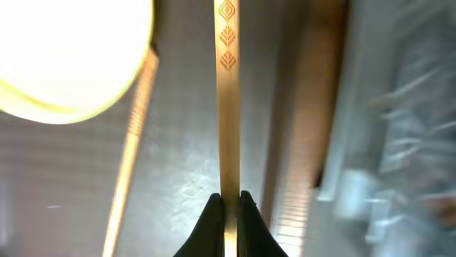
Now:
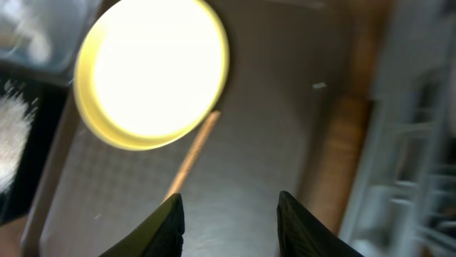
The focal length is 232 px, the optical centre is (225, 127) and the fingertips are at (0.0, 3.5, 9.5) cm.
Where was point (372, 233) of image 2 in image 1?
[364, 158]
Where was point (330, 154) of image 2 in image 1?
[305, 78]
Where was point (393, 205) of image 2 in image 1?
[382, 123]
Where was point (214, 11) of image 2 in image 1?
out of view
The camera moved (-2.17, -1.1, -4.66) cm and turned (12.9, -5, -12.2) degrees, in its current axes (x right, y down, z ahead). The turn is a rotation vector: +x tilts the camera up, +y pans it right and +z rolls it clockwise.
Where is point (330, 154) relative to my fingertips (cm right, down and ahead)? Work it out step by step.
Match in image 1: (305, 78)
Lens distortion: small
Corrected for the turn = (305, 78) rotated by (-12.9, 5, 12.2) degrees = (330, 150)
Shift in y = 150 − 154 = -4 px, too small to triangulate
Depth by eye ≈ 22.4 cm
Right of the camera = (x − centre x) × depth / focal length = (330 − 225) × 22.4 / 232 = 10.1 cm
Down from the camera = (y − centre y) × depth / focal length = (154 − 127) × 22.4 / 232 = 2.6 cm
From the fingertips = (right, down, depth) − fingertips = (10.1, 2.6, 22.4) − (0.0, 3.5, 9.5) = (10.1, -0.9, 12.9) cm
Between the fingers? no
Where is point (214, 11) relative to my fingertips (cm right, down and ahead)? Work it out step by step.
Match in image 1: out of view, so can't triangulate
Depth by eye ≈ 27.0 cm
Right of the camera = (x − centre x) × depth / focal length = (214 − 225) × 27.0 / 232 = -1.3 cm
Down from the camera = (y − centre y) × depth / focal length = (11 − 127) × 27.0 / 232 = -13.5 cm
From the fingertips = (right, down, depth) − fingertips = (-1.3, -13.5, 27.0) − (0.0, 3.5, 9.5) = (-1.3, -17.0, 17.5) cm
Between the fingers? no
